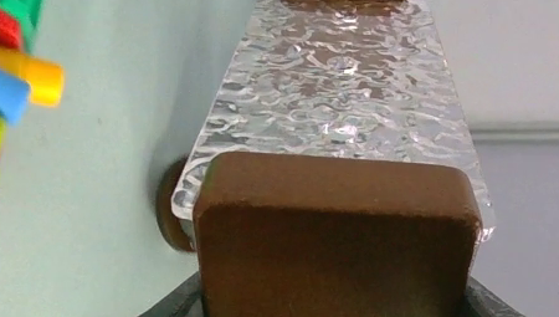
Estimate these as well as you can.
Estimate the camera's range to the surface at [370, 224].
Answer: 0.107 m
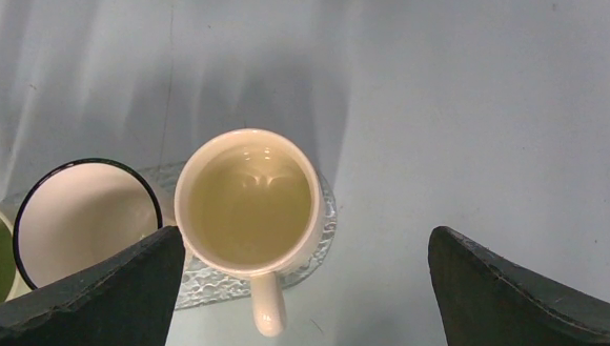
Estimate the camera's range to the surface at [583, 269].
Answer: 0.350 m
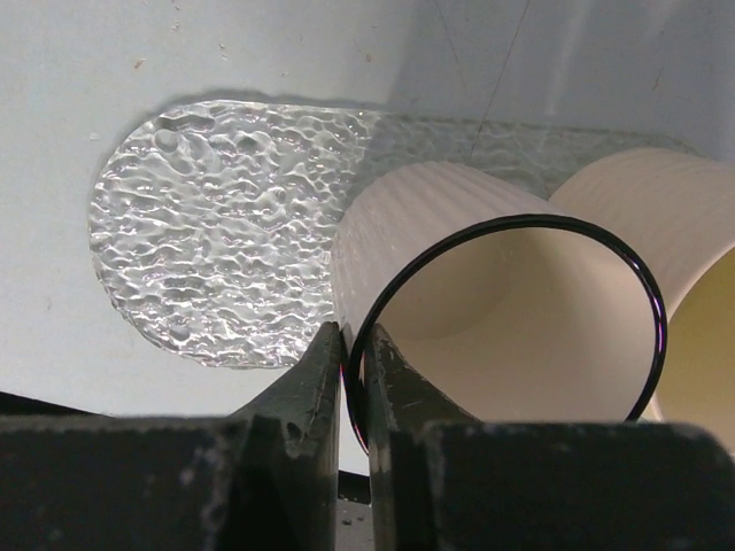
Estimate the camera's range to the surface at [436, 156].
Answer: 0.209 m
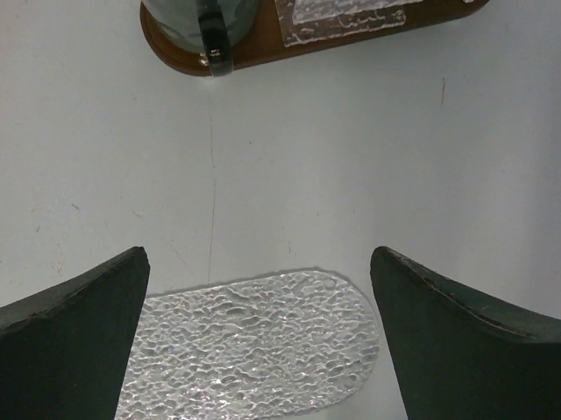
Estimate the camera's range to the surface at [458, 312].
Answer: 0.087 m
